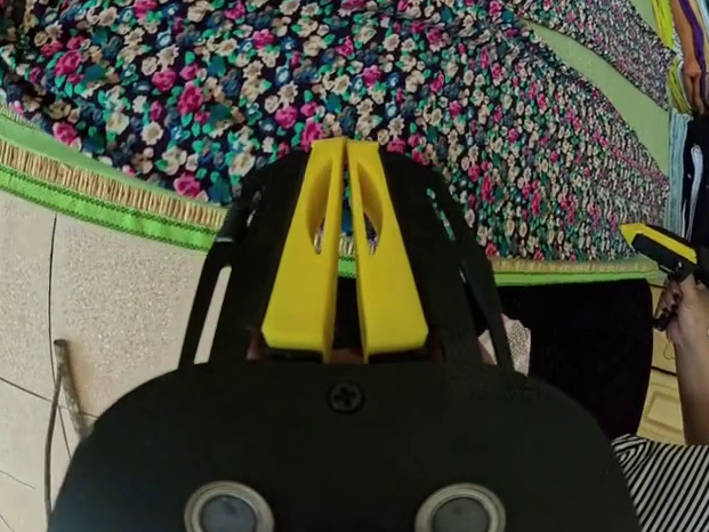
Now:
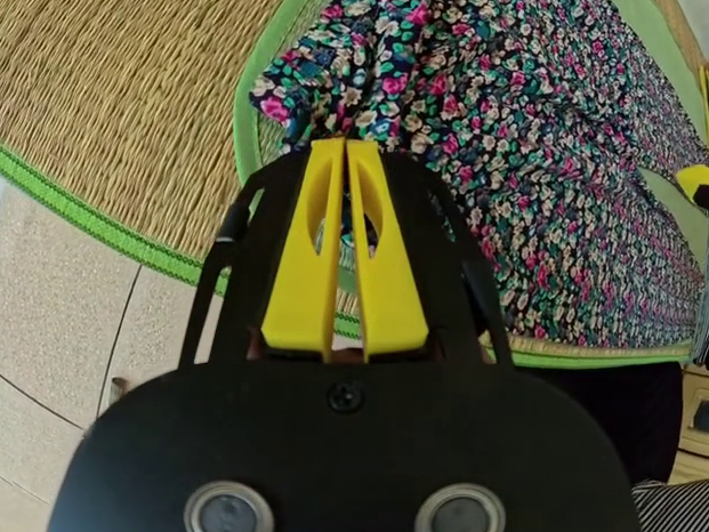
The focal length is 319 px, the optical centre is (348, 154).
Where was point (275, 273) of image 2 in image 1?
on the gripper
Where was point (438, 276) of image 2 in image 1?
on the gripper
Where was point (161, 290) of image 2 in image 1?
[77, 248]
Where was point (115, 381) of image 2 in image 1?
[61, 350]
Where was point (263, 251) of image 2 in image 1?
on the gripper
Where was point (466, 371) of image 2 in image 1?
on the gripper
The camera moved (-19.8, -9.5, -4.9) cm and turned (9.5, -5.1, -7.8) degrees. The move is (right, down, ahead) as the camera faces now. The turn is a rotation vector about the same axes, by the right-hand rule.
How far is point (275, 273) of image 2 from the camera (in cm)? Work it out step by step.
Match in image 1: it moves with the camera, so can't triangulate
Depth ≈ 7.4 cm
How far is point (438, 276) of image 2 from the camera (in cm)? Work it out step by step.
Match in image 1: it moves with the camera, so can't triangulate
Depth ≈ 7.4 cm
